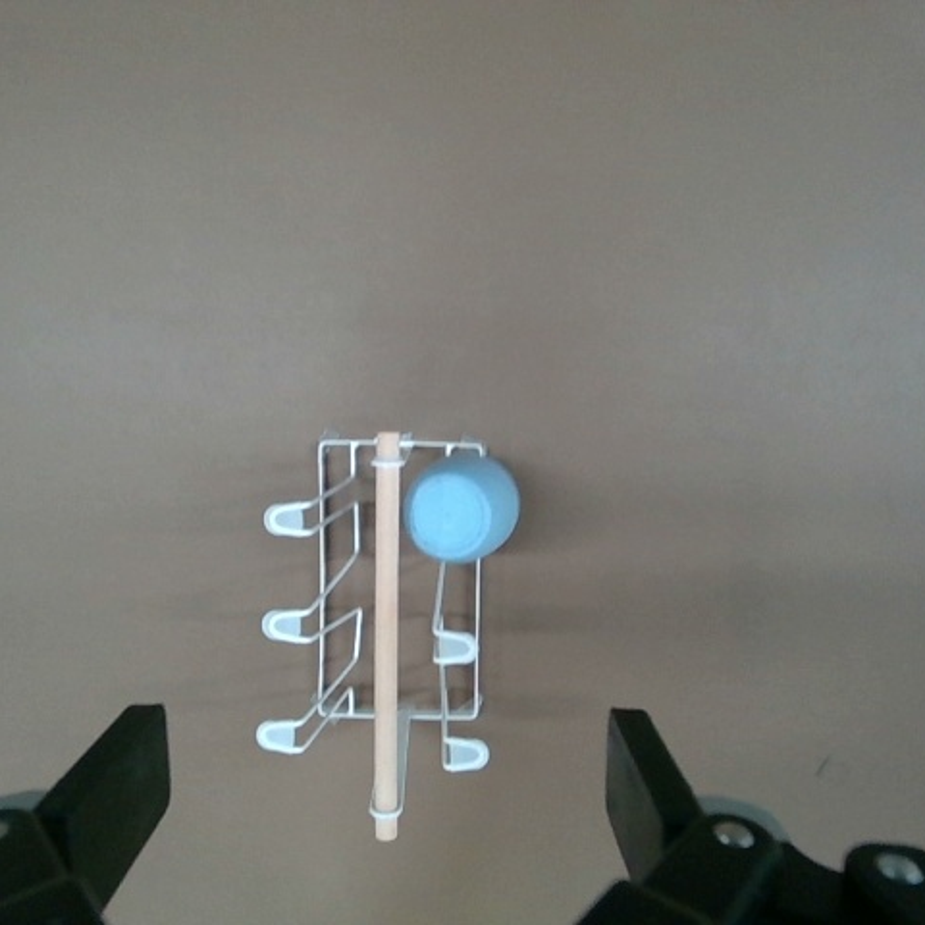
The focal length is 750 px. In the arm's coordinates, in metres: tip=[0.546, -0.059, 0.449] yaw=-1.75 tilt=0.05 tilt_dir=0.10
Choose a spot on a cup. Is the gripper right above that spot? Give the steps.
Cup: pixel (459, 511)
Spot straight below the gripper: (424, 552)
Offset right in the image ≈ 0.022 m
Offset up in the image ≈ 0.025 m
Image right, in the arm's axes = (cos(yaw), sin(yaw)) = (cos(-1.75), sin(-1.75)) = (-0.178, -0.984)
Image up, in the arm's axes = (-sin(yaw), cos(yaw)) = (0.984, -0.178)
Move = offset right × image right + offset up × image up = 0.022 × (-0.178, -0.984) + 0.025 × (0.984, -0.178) = (0.021, -0.026) m
Goal = tip + move = (0.546, -0.059) + (0.021, -0.026) = (0.567, -0.085) m
Length of the move = √(0.021² + (-0.026)²) = 0.033 m
Lined up (within 0.02 m)? 0.033 ≥ 0.02, so no
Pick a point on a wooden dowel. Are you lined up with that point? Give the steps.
Wooden dowel: pixel (386, 442)
Spot straight below the gripper: (424, 552)
Offset right in the image ≈ -0.020 m
Offset up in the image ≈ 0.067 m
Image right, in the arm's axes = (cos(yaw), sin(yaw)) = (cos(-1.75), sin(-1.75)) = (-0.178, -0.984)
Image up, in the arm's axes = (-sin(yaw), cos(yaw)) = (0.984, -0.178)
Move = offset right × image right + offset up × image up = -0.020 × (-0.178, -0.984) + 0.067 × (0.984, -0.178) = (0.069, 0.008) m
Goal = tip + move = (0.546, -0.059) + (0.069, 0.008) = (0.615, -0.051) m
Length of the move = √(0.069² + 0.008²) = 0.069 m
Lined up (within 0.02 m)? 0.069 ≥ 0.02, so no
